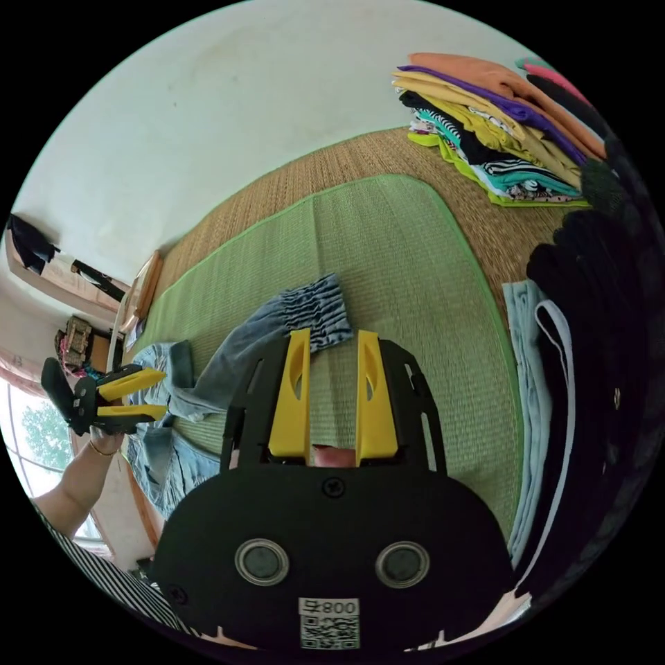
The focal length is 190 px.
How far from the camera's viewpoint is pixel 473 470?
156 millimetres

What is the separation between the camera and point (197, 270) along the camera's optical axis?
1.574 ft

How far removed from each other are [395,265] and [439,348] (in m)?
0.126

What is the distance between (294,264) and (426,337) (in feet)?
0.794

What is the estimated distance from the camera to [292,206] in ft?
1.237

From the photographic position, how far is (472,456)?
6.36 inches

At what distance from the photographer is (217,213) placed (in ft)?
1.798

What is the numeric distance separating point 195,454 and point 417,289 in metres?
0.508

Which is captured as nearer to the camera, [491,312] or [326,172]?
[491,312]

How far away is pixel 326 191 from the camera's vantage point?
0.348m

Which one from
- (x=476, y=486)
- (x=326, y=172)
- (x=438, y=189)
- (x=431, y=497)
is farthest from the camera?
(x=326, y=172)

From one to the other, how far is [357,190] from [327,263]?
182mm

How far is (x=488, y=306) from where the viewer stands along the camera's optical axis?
0.194m

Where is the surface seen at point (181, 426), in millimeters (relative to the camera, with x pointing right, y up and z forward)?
(-366, -211, 350)

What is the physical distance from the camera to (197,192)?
48.6 centimetres

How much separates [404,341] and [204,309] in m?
0.444

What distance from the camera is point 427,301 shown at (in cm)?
22.5

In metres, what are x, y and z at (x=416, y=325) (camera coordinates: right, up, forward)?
(0.098, 0.015, 0.223)

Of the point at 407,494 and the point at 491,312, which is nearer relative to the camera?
the point at 407,494

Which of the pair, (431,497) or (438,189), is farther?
(438,189)

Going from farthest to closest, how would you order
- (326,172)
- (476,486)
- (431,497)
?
(326,172) → (476,486) → (431,497)

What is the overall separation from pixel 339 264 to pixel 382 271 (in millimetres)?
68

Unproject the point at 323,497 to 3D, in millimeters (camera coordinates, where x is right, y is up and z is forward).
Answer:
(-3, -43, 42)
